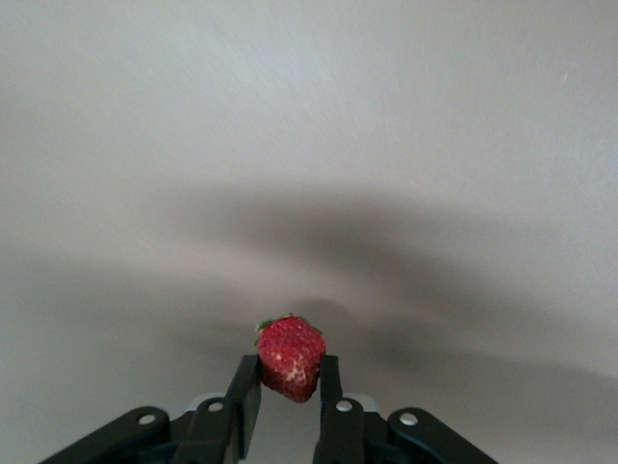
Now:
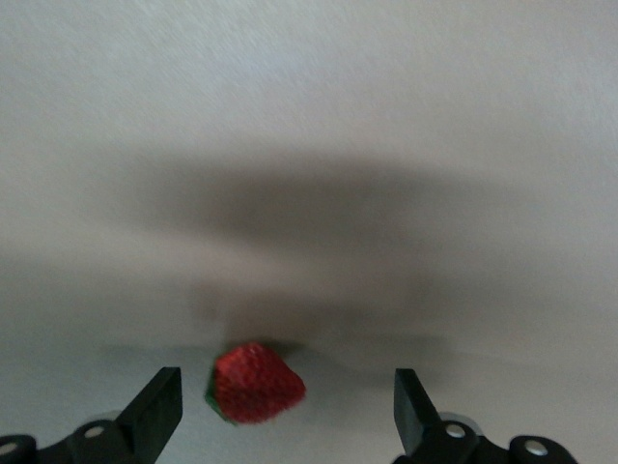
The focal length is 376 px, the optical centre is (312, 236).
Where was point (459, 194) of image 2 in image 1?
[503, 292]
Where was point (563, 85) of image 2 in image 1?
[576, 220]
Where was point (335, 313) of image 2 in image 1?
[413, 373]
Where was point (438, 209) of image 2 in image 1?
[488, 302]
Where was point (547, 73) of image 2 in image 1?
[564, 213]
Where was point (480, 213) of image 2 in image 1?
[519, 304]
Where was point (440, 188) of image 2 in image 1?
[490, 287]
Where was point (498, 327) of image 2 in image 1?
[536, 387]
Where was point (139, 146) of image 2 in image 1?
[289, 261]
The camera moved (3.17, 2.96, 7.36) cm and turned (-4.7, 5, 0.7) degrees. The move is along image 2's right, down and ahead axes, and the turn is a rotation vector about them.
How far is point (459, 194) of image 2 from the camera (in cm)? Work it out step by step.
In image 1: (503, 292)
Lens distortion: small
Without the rotation = (503, 292) rotated by (4.7, -5, -0.7) degrees = (462, 257)
Shift in y = 257 − 194 = 63 px
Pixels from centre = 257 − 236 = 21 px
Depth = (focal length × move down − pixels from centre × move ahead) / shift = (376 × 2.96 − 21 × 7.36) / 63 = (1112.96 − 154.56) / 63 = 958.4 / 63 = 15.2 cm
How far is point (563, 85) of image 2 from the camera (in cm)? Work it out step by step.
In image 1: (576, 220)
Lens distortion: small
Without the rotation = (576, 220) rotated by (4.7, -5, -0.7) degrees = (531, 188)
Shift in y = 188 − 85 = 103 px
Pixels from centre = 188 − 236 = -48 px
Depth = (focal length × move down − pixels from centre × move ahead) / shift = (376 × 2.96 − (-48) × 7.36) / 103 = (1112.96 − (-353.28)) / 103 = 1466.24 / 103 = 14.2 cm
